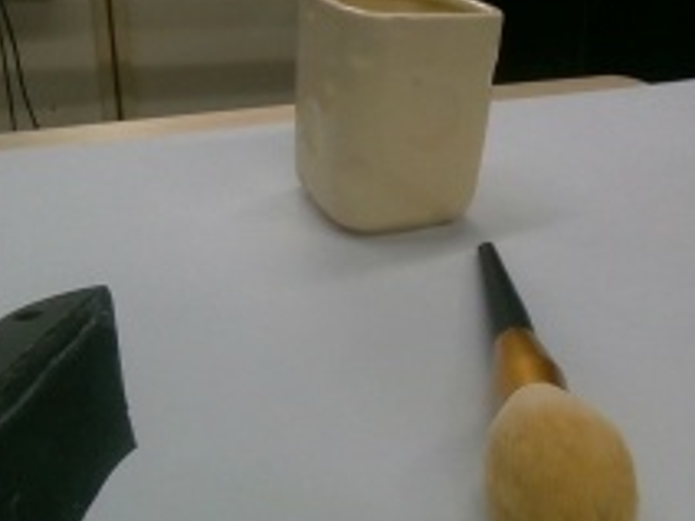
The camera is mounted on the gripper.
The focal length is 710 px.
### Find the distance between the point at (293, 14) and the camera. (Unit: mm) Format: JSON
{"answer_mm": 1650}

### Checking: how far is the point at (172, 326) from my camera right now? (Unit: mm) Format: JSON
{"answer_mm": 282}

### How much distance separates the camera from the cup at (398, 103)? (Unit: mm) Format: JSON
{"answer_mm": 321}

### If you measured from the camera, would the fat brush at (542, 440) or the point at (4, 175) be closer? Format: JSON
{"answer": "fat brush at (542, 440)"}

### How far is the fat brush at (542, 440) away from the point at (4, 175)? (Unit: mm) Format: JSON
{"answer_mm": 331}

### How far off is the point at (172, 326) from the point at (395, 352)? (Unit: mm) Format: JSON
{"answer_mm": 87}

